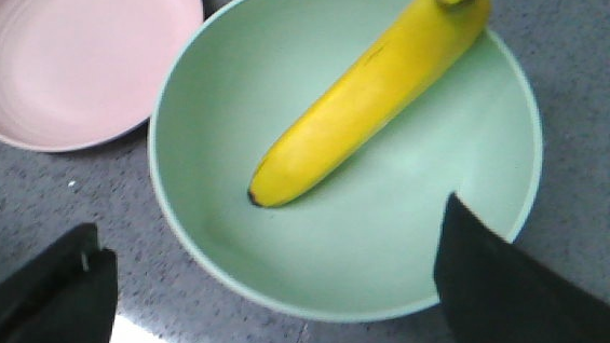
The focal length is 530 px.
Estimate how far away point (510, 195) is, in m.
0.259
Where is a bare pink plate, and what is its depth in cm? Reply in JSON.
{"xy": [73, 39], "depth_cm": 43.1}
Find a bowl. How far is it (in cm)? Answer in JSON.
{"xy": [344, 255], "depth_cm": 30.1}
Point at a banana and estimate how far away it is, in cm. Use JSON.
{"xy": [443, 22], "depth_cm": 25.4}
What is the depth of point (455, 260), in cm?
10.4
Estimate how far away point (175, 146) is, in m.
0.296
